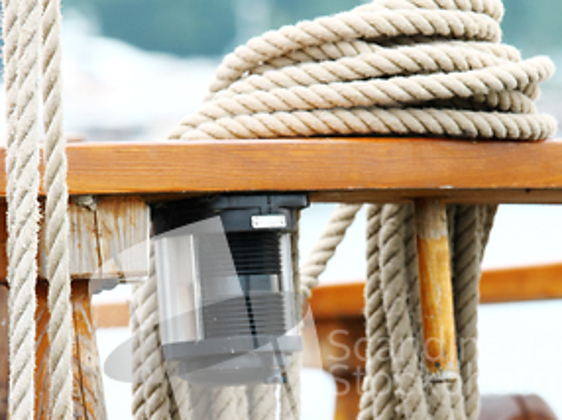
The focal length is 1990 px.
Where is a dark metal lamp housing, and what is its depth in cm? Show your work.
Pixel: (228, 287)
Endpoints: (224, 195), (230, 383)
Size in the image = √((230 − 224)² + (383 − 195)²) = 188 px
True size ≈ 14.4 cm
Distance from the camera = focal length × true size / size in the image = 1990 × 14.4 / 188 = 152.4 cm
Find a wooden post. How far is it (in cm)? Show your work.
Pixel: (437, 289)
Endpoints: (429, 199), (443, 379)
Size in the image = √((443 − 429)² + (379 − 199)²) = 181 px
True size ≈ 14.9 cm
Distance from the camera = focal length × true size / size in the image = 1990 × 14.9 / 181 = 163.8 cm
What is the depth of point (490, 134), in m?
1.56
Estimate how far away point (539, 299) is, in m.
2.26
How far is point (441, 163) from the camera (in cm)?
154.4
